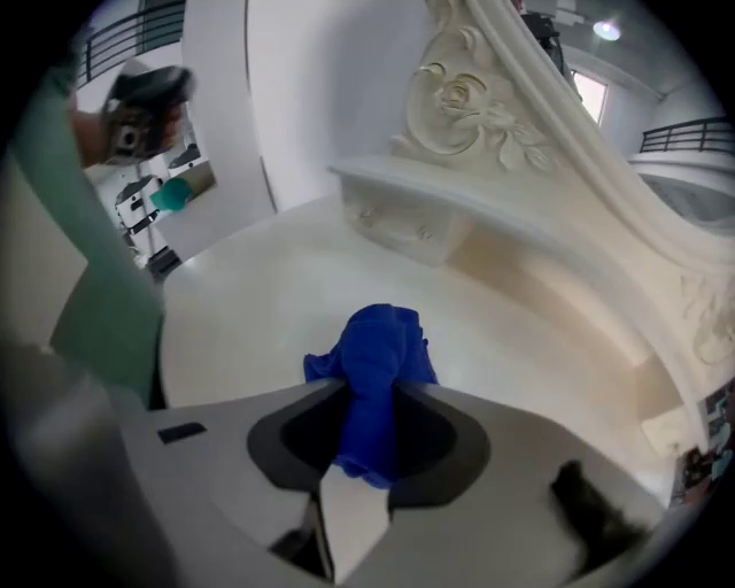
Question: The cloth located at (x=379, y=351) from the tabletop located at (x=252, y=309), distance?
Answer: Roughly 15.5 cm.

Question: Which sits closer to the camera, the cloth located at (x=379, y=351) or the tabletop located at (x=252, y=309), in this frame?
Answer: The cloth.

Question: Which object has the greater depth, the spot at pixel (x=244, y=257) or the spot at pixel (x=387, y=424)?
Answer: The spot at pixel (x=244, y=257).

